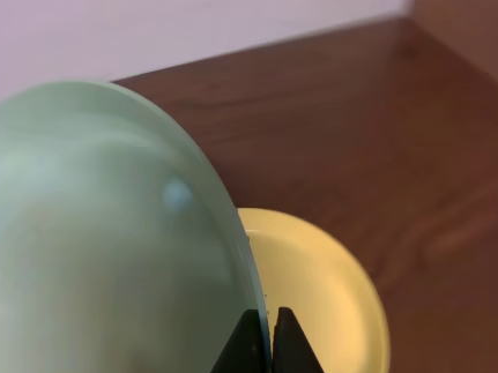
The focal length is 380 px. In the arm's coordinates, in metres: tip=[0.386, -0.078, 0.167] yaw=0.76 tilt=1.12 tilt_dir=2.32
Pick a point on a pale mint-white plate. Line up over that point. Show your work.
Pale mint-white plate: pixel (71, 253)
Going straight down, the gripper lands: below the image
Offset right in the image ≈ -0.058 m
Offset up in the image ≈ 0.028 m
Image right, in the arm's axes = (cos(yaw), sin(yaw)) = (cos(0.76), sin(0.76)) = (0.725, 0.689)
Image up, in the arm's axes = (-sin(yaw), cos(yaw)) = (-0.689, 0.725)
Move = offset right × image right + offset up × image up = -0.058 × (0.725, 0.689) + 0.028 × (-0.689, 0.725) = (-0.061, -0.020) m
New position = tip + move = (0.386, -0.078) + (-0.061, -0.020) = (0.325, -0.098) m
Length of the move = √((-0.061)² + (-0.020)²) = 0.064 m
Already lined up (within 0.02 m)? 0.064 ≥ 0.02, so no
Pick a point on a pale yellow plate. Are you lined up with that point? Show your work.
Pale yellow plate: pixel (319, 300)
Going straight down, the gripper lands: below the image
Offset right in the image ≈ 0.047 m
Offset up in the image ≈ 0.093 m
Image right, in the arm's axes = (cos(yaw), sin(yaw)) = (cos(0.76), sin(0.76)) = (0.725, 0.689)
Image up, in the arm's axes = (-sin(yaw), cos(yaw)) = (-0.689, 0.725)
Move = offset right × image right + offset up × image up = 0.047 × (0.725, 0.689) + 0.093 × (-0.689, 0.725) = (-0.030, 0.100) m
New position = tip + move = (0.386, -0.078) + (-0.030, 0.100) = (0.356, 0.022) m
Length of the move = √((-0.030)² + 0.100²) = 0.104 m
Lined up (within 0.02 m)? 0.104 ≥ 0.02, so no
